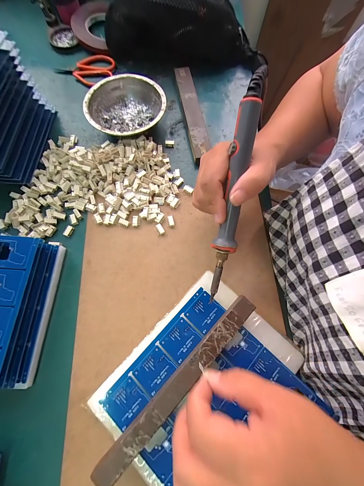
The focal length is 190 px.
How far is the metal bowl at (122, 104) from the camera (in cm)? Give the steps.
Edge pixels: (82, 105), (166, 105)
Real size ≈ 14.2 cm
Size in the image = 166 - 82 = 84 px
Depth = focal length * real size / size in the image = 190 * 14.2 / 84 = 32.1 cm
